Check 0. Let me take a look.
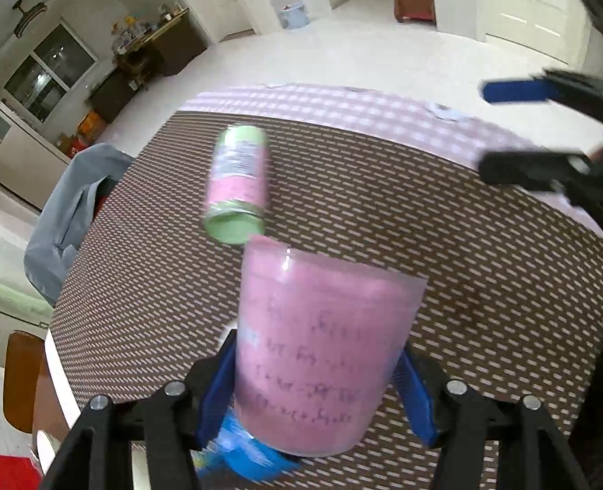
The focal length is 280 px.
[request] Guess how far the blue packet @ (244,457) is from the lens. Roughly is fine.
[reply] Estimated at 143 millimetres.
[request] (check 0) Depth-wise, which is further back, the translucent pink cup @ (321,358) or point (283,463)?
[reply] I'd go with point (283,463).
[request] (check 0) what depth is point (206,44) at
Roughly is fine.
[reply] 2876 millimetres or so.
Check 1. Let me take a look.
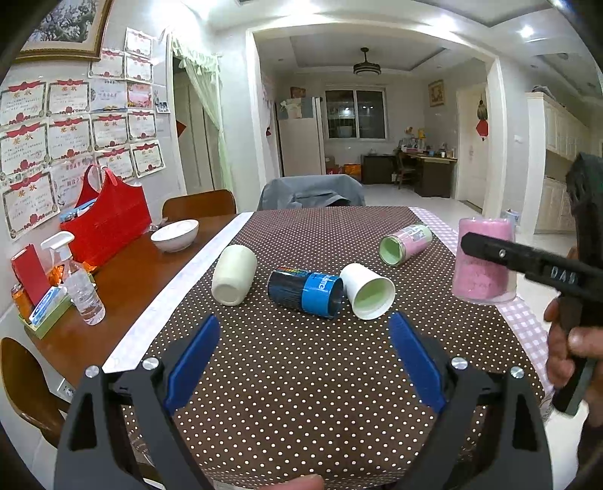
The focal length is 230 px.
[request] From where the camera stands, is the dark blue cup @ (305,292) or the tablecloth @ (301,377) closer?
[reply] The tablecloth, it seems.
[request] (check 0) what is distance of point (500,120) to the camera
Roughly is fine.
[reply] Point (500,120) sits about 1039 millimetres away.
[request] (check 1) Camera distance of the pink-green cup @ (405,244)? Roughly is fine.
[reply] About 439 millimetres from the camera.
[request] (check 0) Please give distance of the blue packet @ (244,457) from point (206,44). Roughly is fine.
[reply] It's about 4187 millimetres.
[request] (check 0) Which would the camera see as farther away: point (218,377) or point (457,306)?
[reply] Farther: point (457,306)
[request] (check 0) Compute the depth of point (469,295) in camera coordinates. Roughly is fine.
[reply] The camera is 198 millimetres from point (469,295).
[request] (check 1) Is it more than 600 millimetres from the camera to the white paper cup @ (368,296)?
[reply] nope
